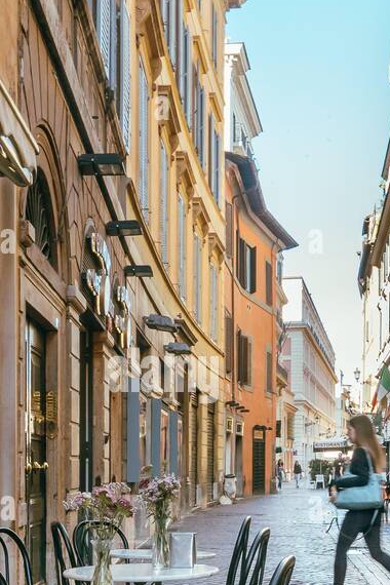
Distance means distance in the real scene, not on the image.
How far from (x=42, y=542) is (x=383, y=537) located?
8.06 metres

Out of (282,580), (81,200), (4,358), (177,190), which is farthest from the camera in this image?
(177,190)

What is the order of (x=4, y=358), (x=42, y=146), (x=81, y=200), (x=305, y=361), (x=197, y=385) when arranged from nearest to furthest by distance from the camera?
(x=4, y=358) → (x=42, y=146) → (x=81, y=200) → (x=197, y=385) → (x=305, y=361)

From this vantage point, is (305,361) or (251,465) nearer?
(251,465)

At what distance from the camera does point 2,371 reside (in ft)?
19.4

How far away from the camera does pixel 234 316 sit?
32.0 meters

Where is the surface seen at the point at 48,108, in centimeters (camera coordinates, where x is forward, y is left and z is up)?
(776, 117, 145)

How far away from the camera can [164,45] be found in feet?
54.0

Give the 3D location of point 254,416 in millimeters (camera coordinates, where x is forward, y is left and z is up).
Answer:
(35878, -2262, -4763)

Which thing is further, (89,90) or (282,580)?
(89,90)

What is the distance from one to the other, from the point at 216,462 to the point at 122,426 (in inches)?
602

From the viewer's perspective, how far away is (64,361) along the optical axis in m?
8.19

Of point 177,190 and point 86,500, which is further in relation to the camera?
point 177,190

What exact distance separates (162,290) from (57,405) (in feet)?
32.0

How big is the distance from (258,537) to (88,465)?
6.25m

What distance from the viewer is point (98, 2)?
34.6 ft

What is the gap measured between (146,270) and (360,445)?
6362 mm

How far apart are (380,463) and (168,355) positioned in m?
10.4

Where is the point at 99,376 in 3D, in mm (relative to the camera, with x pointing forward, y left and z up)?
(10728, 1102, -965)

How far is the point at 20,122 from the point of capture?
17.9 ft

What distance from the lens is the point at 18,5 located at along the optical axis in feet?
22.0

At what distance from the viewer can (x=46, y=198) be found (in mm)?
8036

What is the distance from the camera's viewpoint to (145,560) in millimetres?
5842
